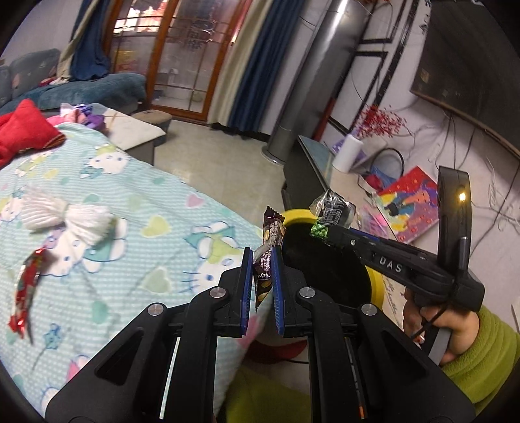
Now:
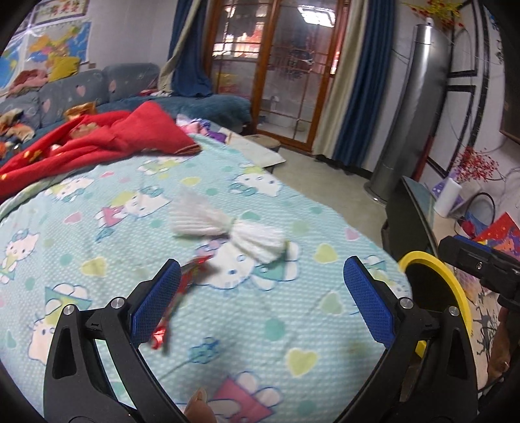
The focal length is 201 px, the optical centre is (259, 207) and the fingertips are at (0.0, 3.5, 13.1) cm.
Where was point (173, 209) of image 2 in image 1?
[24, 207]
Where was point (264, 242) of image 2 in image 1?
[86, 224]
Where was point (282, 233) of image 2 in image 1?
[105, 212]
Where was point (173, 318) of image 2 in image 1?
[31, 309]
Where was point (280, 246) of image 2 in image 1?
[99, 226]
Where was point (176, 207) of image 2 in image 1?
[25, 204]
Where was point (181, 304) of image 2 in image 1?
[34, 296]
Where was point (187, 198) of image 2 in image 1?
[31, 193]
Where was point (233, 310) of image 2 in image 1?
[67, 296]
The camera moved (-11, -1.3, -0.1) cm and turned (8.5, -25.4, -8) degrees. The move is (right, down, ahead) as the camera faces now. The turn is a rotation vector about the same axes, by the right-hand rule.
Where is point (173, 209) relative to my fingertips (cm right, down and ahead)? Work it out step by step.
In image 1: (24, 207)
Lens distortion: too large to triangulate
Depth by eye ≈ 21.9 cm
Right of the camera ≈ -10.0 cm
Down from the camera ≈ 0.2 cm
Offset = (right, down, depth) − fingertips = (-10.0, 0.2, 21.9) − (0.0, 3.5, 13.1) = (-10.0, -3.3, 8.8) cm
Is that point where the fingertips would close? no
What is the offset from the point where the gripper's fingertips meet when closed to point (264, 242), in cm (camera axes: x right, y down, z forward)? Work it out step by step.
In image 1: (86, 224)
Lens distortion: too large to triangulate
Depth by eye ≈ 22.2 cm
Right of the camera = (x − centre x) × depth ÷ focal length = (264 − 259) × 22.2 ÷ 201 = 0.6 cm
Down from the camera = (y − centre y) × depth ÷ focal length = (242 − 207) × 22.2 ÷ 201 = 3.9 cm
Offset = (right, down, depth) − fingertips = (0.6, 3.9, 22.2) − (0.0, 3.5, 13.1) = (0.6, 0.4, 9.1) cm
Is that point where the fingertips would close? no
